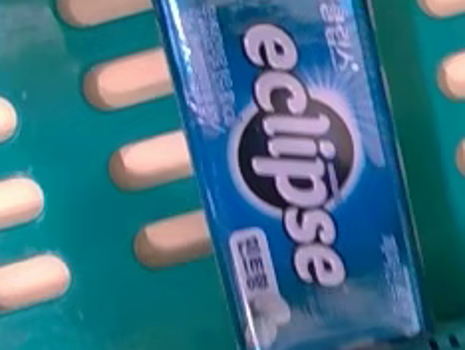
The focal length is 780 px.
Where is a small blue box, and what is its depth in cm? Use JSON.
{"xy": [271, 42], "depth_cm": 14.2}
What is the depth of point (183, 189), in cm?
16.7
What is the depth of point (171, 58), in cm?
14.4
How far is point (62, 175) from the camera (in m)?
0.166
